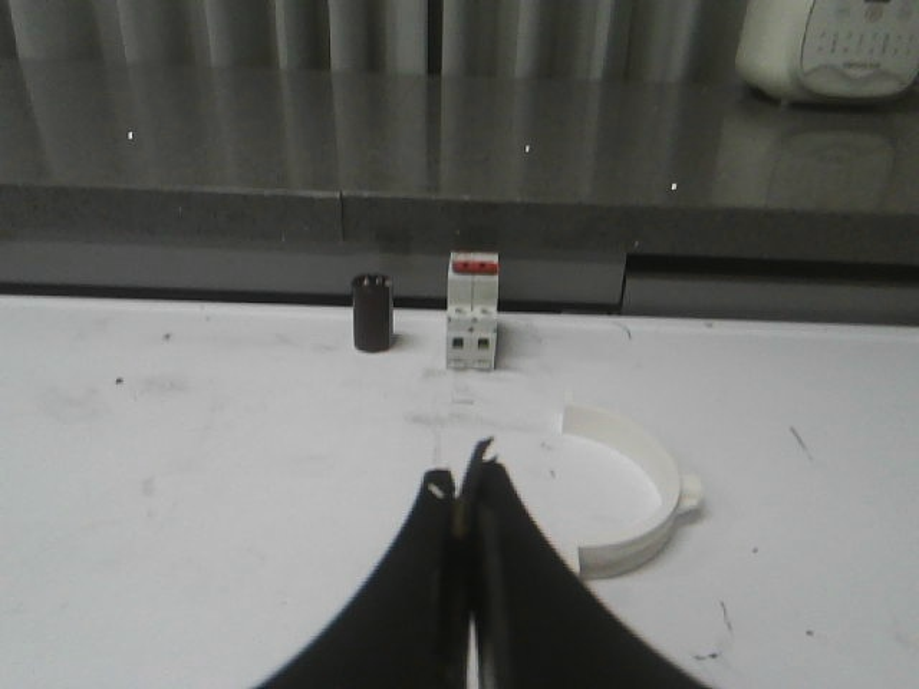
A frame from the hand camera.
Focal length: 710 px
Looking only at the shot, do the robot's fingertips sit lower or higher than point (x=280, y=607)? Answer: Higher
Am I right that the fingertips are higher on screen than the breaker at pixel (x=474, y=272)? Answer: No
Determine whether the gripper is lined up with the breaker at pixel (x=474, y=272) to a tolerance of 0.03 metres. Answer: No
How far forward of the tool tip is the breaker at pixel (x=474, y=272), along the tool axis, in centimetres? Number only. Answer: 37.2
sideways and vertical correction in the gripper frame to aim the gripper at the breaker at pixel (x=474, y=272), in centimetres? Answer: 0.8 right; 6.4 down
